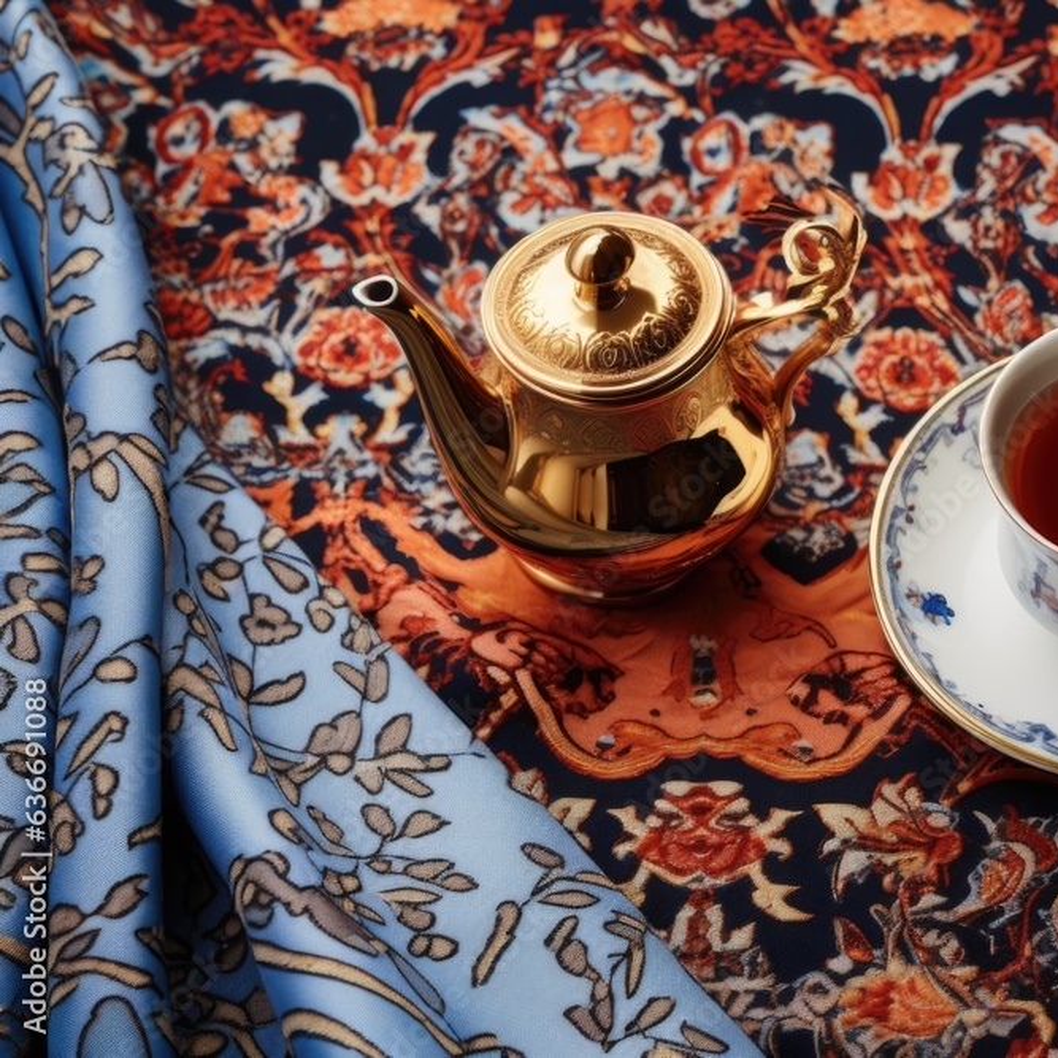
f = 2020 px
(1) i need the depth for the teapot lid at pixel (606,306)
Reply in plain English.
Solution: Seen from the camera, the teapot lid at pixel (606,306) lies at a depth of 51.8 cm.
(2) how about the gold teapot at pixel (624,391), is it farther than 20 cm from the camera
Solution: Yes.
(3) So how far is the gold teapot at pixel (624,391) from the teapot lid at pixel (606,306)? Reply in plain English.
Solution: The actual distance between the gold teapot at pixel (624,391) and the teapot lid at pixel (606,306) is close to 2.2 cm.
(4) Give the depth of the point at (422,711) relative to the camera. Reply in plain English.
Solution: The photo places the point at (422,711) at a depth of 57.2 cm.
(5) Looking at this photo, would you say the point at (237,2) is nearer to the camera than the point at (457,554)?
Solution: No.
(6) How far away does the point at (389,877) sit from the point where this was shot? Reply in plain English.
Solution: The point at (389,877) is at a depth of 55.2 cm.
